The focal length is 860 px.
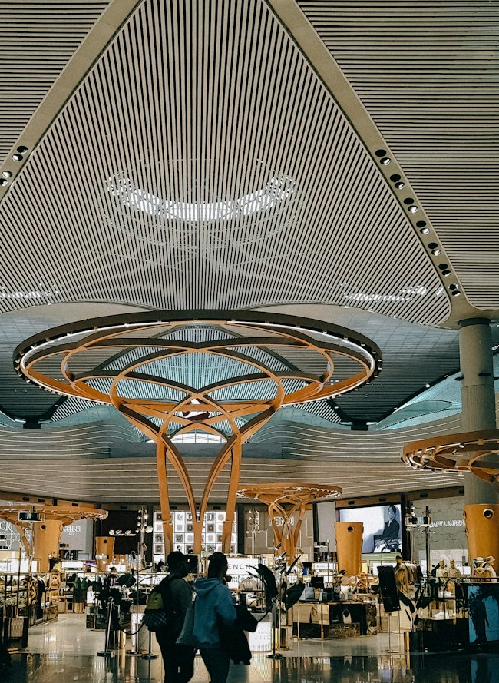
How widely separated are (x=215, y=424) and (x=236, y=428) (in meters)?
24.7

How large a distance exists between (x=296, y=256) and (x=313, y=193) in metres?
3.51

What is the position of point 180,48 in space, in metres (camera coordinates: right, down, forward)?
(-1.23, -5.25, 15.17)

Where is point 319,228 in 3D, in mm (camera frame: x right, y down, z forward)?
(1711, -2762, 20988)

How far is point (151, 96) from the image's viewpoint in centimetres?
1627

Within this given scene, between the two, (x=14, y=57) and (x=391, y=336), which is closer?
(x=14, y=57)

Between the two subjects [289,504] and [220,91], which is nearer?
[220,91]

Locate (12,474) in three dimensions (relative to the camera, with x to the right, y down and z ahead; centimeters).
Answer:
(-1116, 626, 3995)

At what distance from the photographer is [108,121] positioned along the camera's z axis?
16.8 m

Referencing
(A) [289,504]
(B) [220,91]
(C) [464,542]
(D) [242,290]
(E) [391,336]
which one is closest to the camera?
(B) [220,91]

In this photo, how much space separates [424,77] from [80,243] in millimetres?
9969

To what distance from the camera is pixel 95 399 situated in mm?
20010

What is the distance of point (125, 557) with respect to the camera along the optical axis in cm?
3405

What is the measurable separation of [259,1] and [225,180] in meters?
5.39

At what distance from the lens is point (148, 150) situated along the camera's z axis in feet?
58.7

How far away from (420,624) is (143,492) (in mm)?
29822

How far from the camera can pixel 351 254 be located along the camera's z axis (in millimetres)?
22238

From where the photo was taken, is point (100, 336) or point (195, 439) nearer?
point (100, 336)

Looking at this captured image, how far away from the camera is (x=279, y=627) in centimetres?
1455

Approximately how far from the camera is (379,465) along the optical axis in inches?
1618

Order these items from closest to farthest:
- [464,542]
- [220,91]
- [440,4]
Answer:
[440,4]
[220,91]
[464,542]

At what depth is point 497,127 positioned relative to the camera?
54.9 ft

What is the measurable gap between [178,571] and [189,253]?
15.3 m
